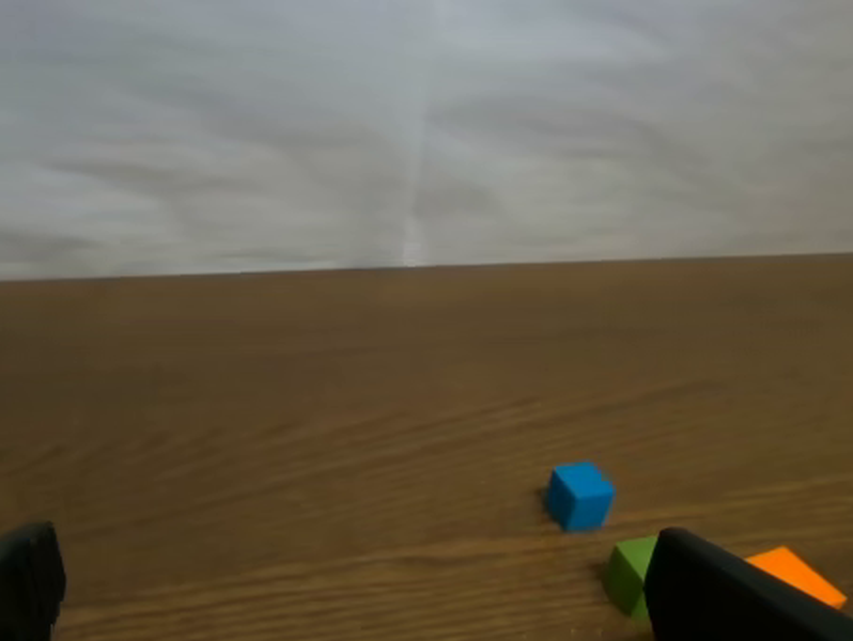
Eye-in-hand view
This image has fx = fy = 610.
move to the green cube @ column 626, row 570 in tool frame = Right: 127 mm, down: 160 mm, forward: 153 mm.
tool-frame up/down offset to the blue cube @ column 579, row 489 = Down: 155 mm.
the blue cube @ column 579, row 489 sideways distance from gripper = Right: 118 mm.
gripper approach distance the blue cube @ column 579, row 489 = 206 mm.
